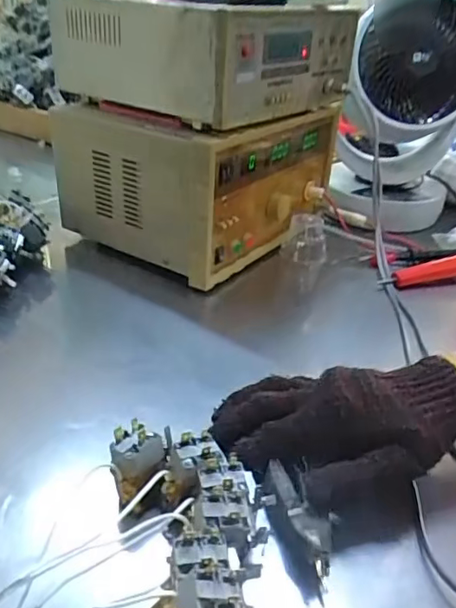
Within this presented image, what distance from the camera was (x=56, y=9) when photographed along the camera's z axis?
624 mm

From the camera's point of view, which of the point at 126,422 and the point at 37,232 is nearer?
the point at 126,422

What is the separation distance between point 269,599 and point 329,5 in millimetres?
644

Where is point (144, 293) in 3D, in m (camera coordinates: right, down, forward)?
(-0.101, -0.012, 0.652)

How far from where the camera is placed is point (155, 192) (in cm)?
62.8

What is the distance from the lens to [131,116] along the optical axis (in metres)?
0.616

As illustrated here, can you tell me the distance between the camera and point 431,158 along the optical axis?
906mm

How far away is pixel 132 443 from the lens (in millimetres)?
347

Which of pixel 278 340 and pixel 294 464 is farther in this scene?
pixel 278 340

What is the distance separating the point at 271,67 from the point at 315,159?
0.747ft

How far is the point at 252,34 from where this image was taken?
555 mm

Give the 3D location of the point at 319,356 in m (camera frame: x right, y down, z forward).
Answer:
(0.121, 0.070, 0.717)

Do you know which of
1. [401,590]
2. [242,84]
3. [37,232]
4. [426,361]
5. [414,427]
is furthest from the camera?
[37,232]

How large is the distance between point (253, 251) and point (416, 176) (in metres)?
0.360

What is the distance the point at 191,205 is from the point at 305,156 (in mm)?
241

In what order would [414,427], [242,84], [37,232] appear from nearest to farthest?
[414,427], [242,84], [37,232]

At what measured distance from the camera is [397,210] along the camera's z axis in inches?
33.04

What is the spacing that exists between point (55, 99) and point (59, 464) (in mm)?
904

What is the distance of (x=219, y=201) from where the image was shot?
0.609 metres

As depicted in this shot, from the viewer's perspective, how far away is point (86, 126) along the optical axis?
0.648 metres

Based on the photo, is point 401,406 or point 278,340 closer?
point 401,406

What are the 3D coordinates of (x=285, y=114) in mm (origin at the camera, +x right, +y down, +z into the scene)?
(69, -227, 659)

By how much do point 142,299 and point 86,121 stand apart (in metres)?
0.222
